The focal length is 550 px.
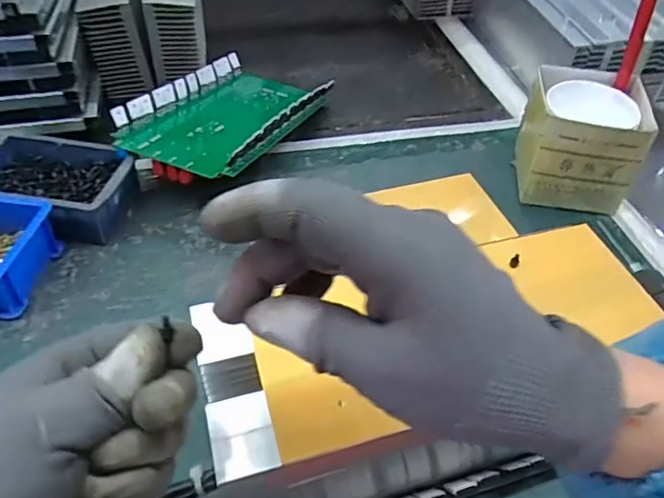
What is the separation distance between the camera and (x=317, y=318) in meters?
0.199

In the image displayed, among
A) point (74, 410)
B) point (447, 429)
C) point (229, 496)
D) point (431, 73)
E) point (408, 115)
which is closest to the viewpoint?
point (447, 429)

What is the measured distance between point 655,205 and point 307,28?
0.636 m

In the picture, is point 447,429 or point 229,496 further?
point 229,496

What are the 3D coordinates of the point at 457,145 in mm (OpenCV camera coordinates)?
(156, -128, 681)

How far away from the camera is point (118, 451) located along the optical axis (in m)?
0.218

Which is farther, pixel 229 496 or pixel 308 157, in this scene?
pixel 308 157

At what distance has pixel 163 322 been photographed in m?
0.231

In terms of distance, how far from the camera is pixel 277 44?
932mm

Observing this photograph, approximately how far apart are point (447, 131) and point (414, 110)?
0.062 metres

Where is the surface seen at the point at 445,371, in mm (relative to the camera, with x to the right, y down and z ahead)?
(36, 39, 176)

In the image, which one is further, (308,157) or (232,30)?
(232,30)

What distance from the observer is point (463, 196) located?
0.604 m

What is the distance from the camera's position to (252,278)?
21.1cm

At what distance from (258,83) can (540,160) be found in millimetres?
380

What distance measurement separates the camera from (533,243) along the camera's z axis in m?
0.407

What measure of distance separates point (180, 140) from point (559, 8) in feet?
1.746

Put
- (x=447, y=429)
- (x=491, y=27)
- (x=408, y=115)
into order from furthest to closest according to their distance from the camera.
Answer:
1. (x=491, y=27)
2. (x=408, y=115)
3. (x=447, y=429)

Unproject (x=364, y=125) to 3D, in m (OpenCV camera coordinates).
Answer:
(0.042, -0.157, 0.704)

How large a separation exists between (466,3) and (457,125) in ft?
1.090

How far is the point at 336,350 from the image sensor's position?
0.629 feet

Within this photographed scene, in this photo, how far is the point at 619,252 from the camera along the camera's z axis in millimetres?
527

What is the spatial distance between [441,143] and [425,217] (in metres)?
0.514
